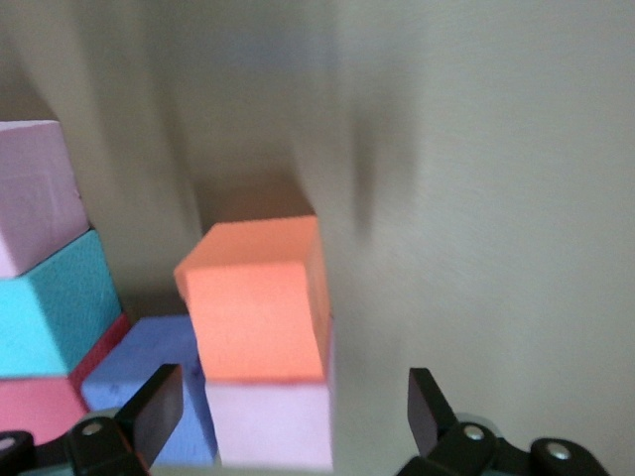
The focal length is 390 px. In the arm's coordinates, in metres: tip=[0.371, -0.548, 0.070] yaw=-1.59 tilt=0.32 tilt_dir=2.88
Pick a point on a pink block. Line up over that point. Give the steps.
Pink block: at (43, 213)
Going straight down, the gripper lands at: (301, 361)
Gap right in the image ≈ -0.130 m
Gap up in the image ≈ 0.064 m
Image right, in the arm's axes = (cos(yaw), sin(yaw)) = (cos(-1.59), sin(-1.59)) = (-0.019, -1.000)
Image up, in the arm's axes = (-sin(yaw), cos(yaw)) = (1.000, -0.019)
Move = gap right × image right + gap up × image up = -0.130 × (-0.019, -1.000) + 0.064 × (1.000, -0.019) = (0.066, 0.129) m
New position = tip + move = (0.371, -0.548) + (0.066, 0.129) = (0.437, -0.419) m
Distance to move = √(0.066² + 0.129²) = 0.145 m
Lined up before moving (within 0.02 m)? 0.145 ≥ 0.02, so no
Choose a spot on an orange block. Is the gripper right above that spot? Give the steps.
Orange block: at (252, 282)
Going straight down, the gripper lands at: (301, 361)
Gap right in the image ≈ -0.019 m
Gap up in the image ≈ 0.043 m
Image right, in the arm's axes = (cos(yaw), sin(yaw)) = (cos(-1.59), sin(-1.59)) = (-0.019, -1.000)
Image up, in the arm's axes = (-sin(yaw), cos(yaw)) = (1.000, -0.019)
Move = gap right × image right + gap up × image up = -0.019 × (-0.019, -1.000) + 0.043 × (1.000, -0.019) = (0.043, 0.018) m
New position = tip + move = (0.371, -0.548) + (0.043, 0.018) = (0.414, -0.530) m
Distance to move = √(0.043² + 0.018²) = 0.047 m
Lined up (within 0.02 m)? 0.047 ≥ 0.02, so no
